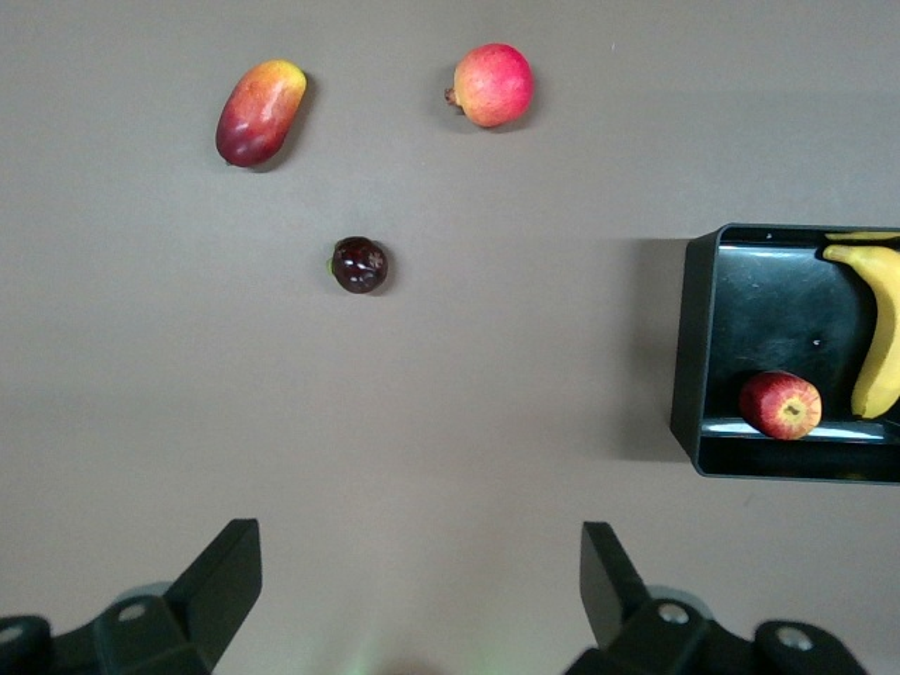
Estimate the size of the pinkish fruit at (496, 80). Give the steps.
Physical span ≈ 7.8 cm
Edge pixels: (467, 117), (520, 52)
Apparent span = √((520 - 467)² + (117 - 52)²) = 84 px
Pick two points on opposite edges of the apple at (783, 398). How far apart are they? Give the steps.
Physical span ≈ 6.6 cm
Edge pixels: (766, 433), (795, 375)
Apparent span = √((795 - 766)² + (433 - 375)²) = 65 px
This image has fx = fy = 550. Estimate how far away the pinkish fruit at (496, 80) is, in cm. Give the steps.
Distance = focal length · physical span / apparent span = 550 · 7.8 / 84 = 51.1 cm
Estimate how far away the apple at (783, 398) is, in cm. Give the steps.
Distance = focal length · physical span / apparent span = 550 · 6.6 / 65 = 55.8 cm
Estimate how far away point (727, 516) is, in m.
0.64
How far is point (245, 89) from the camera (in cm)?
54.9
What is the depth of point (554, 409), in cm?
62.9
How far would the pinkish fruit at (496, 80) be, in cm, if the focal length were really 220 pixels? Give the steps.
Distance = focal length · physical span / apparent span = 220 · 7.8 / 84 = 20.4 cm
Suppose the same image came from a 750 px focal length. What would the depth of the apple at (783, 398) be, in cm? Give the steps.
Distance = focal length · physical span / apparent span = 750 · 6.6 / 65 = 76.2 cm
